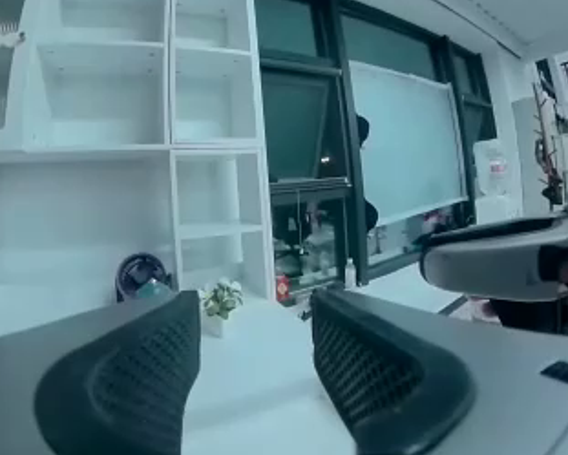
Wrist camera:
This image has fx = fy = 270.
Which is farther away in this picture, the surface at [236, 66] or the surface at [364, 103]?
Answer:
The surface at [364, 103]
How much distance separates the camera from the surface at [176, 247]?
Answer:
77 cm
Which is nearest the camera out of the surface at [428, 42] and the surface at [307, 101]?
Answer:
The surface at [307, 101]
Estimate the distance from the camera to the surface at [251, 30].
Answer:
78 cm
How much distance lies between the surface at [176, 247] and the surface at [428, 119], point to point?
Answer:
253 cm
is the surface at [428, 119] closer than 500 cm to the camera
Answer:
Yes
